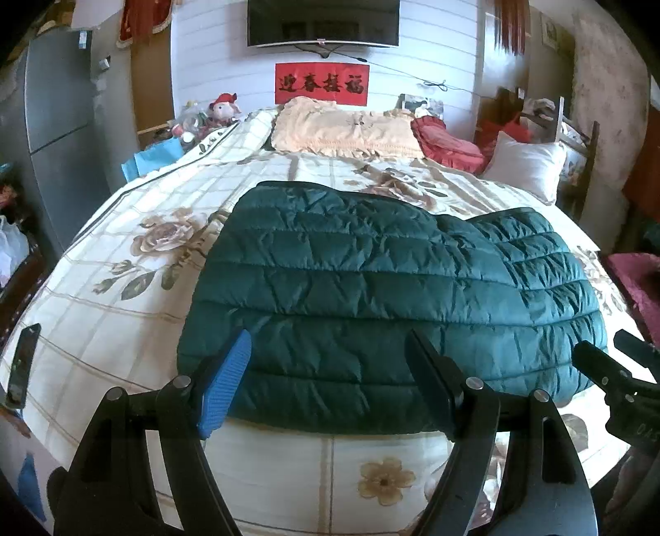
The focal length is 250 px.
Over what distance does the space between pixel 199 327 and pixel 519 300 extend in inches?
10.74

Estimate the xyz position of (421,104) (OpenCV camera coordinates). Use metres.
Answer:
(0.513, -0.892, 1.087)

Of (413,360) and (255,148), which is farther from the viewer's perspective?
(255,148)

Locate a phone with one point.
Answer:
(23, 363)

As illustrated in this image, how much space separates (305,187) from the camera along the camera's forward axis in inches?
11.50

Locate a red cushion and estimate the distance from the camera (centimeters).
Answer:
(450, 140), 96.4 centimeters

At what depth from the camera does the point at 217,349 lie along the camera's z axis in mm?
161

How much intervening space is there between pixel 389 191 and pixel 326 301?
455 mm

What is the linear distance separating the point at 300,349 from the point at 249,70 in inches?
57.39

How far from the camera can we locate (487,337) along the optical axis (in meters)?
0.15

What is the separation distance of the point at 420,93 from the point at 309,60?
613mm

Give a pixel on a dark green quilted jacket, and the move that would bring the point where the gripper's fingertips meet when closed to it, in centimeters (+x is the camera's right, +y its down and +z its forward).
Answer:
[371,285], offset (3.4, -2.4, 5.5)

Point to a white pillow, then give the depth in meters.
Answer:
(524,165), 0.742 meters

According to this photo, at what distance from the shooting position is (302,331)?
0.556ft

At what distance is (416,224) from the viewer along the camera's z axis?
0.24m

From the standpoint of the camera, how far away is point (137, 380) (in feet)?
0.64

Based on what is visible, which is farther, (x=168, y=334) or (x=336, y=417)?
(x=168, y=334)

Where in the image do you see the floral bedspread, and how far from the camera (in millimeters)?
(124,297), 283 millimeters

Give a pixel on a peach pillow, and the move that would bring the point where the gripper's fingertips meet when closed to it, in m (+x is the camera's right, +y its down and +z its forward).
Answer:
(347, 128), offset (0.090, -0.647, 0.848)

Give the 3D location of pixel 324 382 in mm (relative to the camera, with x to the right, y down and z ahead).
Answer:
(-1, 73, 153)

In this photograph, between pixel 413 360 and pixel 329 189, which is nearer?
pixel 413 360

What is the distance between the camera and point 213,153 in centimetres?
85.7

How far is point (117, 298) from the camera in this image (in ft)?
0.92
